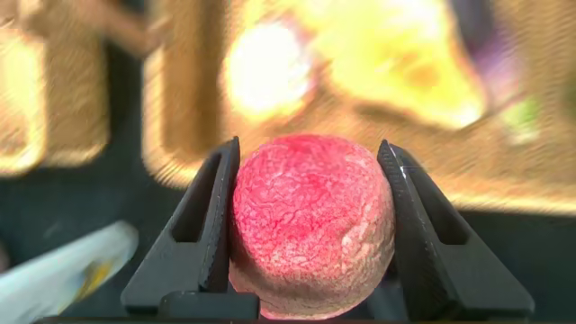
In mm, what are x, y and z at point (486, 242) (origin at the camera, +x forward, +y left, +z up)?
(254, -176, -68)

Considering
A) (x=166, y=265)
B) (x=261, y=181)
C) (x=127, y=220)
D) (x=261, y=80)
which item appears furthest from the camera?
(x=127, y=220)

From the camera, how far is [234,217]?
0.10 m

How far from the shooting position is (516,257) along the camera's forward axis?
25.2 cm

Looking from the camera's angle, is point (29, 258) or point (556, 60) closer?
point (556, 60)

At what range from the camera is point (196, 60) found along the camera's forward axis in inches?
9.27

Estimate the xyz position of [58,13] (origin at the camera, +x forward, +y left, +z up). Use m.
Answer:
(0.209, 0.165, 0.109)

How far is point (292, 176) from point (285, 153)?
0.01 meters

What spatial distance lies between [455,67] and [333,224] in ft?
0.55

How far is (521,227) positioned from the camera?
0.25 meters

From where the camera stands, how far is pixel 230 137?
25.4cm

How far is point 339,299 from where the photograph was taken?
0.10 metres

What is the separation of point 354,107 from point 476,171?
0.373 feet

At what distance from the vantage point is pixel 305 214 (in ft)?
0.30

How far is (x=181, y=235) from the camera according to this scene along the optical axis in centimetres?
9.2

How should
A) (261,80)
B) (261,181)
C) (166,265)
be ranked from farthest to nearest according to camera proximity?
(261,80) > (261,181) > (166,265)

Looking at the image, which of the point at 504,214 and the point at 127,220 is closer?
the point at 504,214

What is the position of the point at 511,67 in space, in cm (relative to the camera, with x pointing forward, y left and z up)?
(22.5, -17.5, 7.6)

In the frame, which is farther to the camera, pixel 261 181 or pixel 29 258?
pixel 29 258

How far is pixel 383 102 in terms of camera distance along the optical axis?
21.1 centimetres

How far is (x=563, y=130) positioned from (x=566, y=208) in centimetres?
6.3

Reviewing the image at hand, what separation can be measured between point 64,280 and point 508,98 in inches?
14.13

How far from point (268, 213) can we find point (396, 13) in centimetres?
15.8
